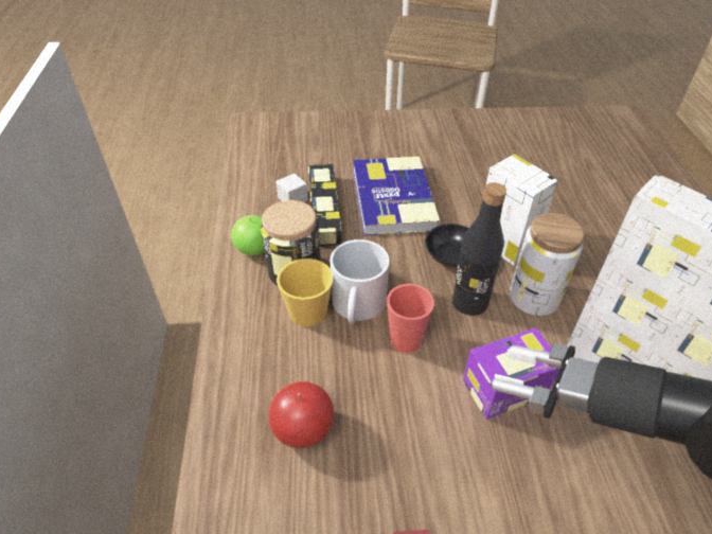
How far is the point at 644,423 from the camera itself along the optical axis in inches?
18.38

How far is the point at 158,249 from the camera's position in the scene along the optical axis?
6.797 feet

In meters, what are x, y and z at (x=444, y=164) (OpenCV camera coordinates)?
(0.187, -0.216, 1.168)

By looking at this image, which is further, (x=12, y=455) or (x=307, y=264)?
(x=12, y=455)

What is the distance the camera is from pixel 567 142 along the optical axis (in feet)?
4.046

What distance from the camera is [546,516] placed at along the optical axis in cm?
66.3

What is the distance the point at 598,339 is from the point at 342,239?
0.463 meters

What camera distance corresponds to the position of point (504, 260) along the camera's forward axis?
3.182ft

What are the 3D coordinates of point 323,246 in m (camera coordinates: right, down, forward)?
(-0.056, -0.037, 0.993)

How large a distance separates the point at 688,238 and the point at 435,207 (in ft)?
1.758

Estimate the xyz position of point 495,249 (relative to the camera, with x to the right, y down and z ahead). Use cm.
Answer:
(19.9, -2.5, 78.2)

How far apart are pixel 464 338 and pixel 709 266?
36.3 cm

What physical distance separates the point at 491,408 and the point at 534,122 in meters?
0.807

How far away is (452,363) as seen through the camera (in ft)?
2.683

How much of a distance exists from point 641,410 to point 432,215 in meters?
0.600

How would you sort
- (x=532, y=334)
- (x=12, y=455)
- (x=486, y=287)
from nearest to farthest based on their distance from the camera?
(x=532, y=334), (x=486, y=287), (x=12, y=455)

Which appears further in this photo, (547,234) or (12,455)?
(12,455)

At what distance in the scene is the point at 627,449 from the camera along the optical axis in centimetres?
72.1

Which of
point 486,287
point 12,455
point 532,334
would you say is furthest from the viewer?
point 12,455

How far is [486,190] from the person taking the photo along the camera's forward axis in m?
0.735

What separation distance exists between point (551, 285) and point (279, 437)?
44.8 cm

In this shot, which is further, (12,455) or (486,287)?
(12,455)

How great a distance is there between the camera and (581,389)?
1.651 feet
